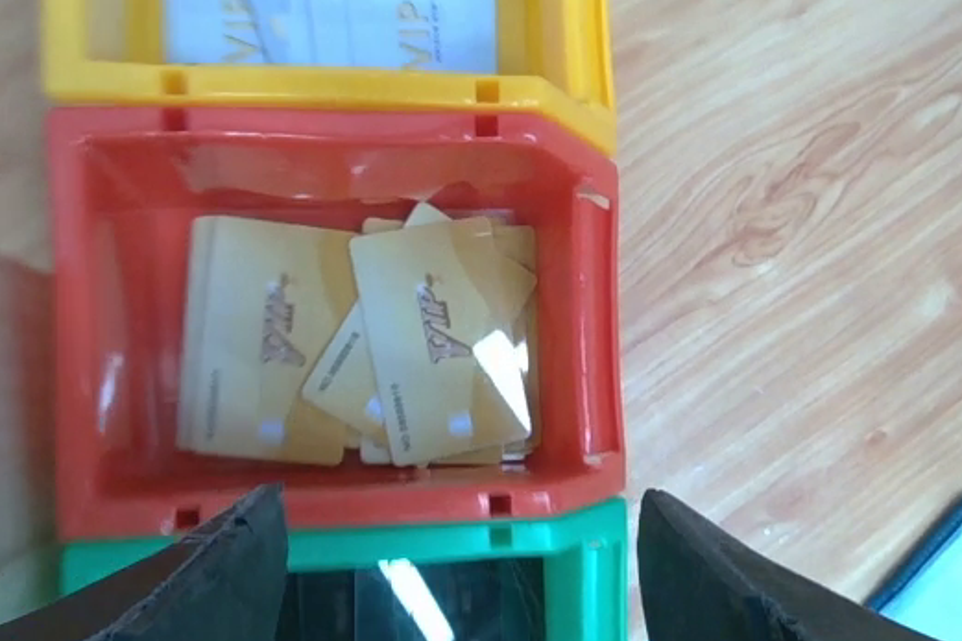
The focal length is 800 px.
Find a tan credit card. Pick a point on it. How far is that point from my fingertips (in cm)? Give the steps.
Where the fingertips would meet: at (461, 504), depth ≈ 14.9 cm
Tan credit card: at (272, 290), depth ≈ 29.0 cm
Forward = object depth - fingertip depth = 29.0 - 14.9 = 14.1 cm
Right of the fingertips ≈ -7.0 cm
Down from the fingertips ≈ -6.1 cm
Straight-line distance = √(forward² + right² + down²) = √(14.1² + (-7.0)² + (-6.1)²) = 16.9 cm
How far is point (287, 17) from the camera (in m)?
0.295
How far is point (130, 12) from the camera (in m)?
0.270
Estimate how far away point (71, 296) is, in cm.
21.9
